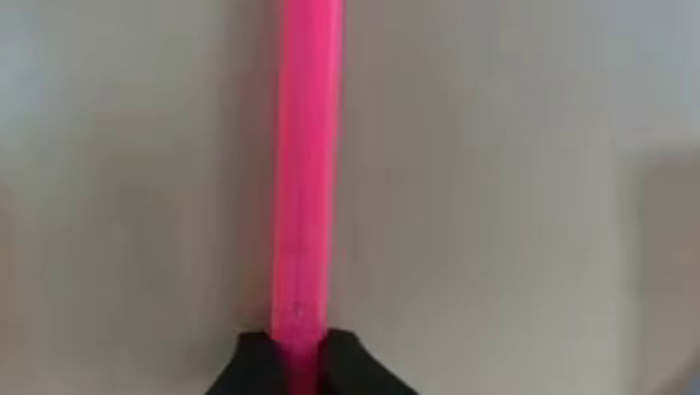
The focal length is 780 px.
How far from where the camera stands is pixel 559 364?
125 mm

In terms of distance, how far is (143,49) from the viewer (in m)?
0.092

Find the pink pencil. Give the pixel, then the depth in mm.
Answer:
[313, 66], 96 mm

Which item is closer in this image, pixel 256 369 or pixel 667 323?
pixel 256 369

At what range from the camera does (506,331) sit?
0.393 feet

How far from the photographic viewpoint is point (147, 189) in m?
0.097

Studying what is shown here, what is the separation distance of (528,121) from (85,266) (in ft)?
0.204

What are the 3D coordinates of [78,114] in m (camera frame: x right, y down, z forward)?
(-0.033, -0.010, 0.091)

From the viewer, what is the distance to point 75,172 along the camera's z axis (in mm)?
93

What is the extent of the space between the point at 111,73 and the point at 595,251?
74mm

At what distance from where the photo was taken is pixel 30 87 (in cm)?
8.9

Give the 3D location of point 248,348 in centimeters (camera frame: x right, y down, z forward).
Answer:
(-1.3, 2.0, 10.0)

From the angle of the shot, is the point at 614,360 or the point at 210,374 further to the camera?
the point at 614,360

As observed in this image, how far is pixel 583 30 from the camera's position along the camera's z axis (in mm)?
109

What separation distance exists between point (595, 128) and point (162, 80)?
0.197 ft

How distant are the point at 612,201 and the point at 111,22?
2.92 inches

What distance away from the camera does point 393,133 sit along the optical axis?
105 mm
